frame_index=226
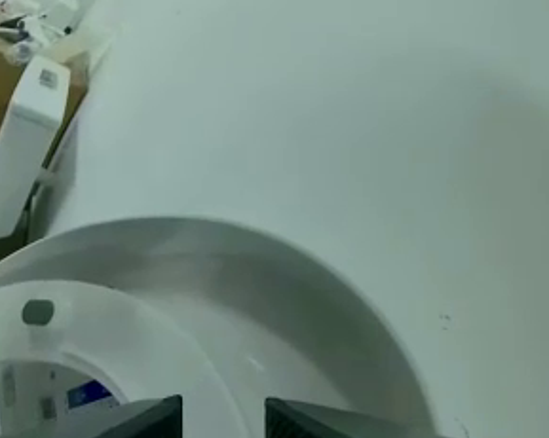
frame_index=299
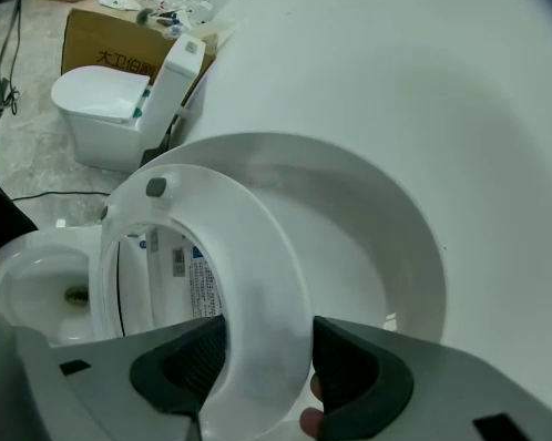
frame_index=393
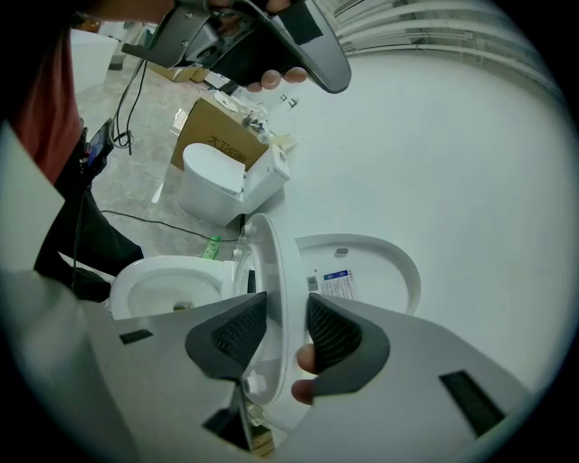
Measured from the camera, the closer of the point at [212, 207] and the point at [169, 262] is the point at [169, 262].
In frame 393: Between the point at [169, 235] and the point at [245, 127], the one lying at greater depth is the point at [245, 127].
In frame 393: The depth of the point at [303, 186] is 82.0 centimeters.
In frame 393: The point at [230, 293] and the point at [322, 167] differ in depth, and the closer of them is the point at [230, 293].
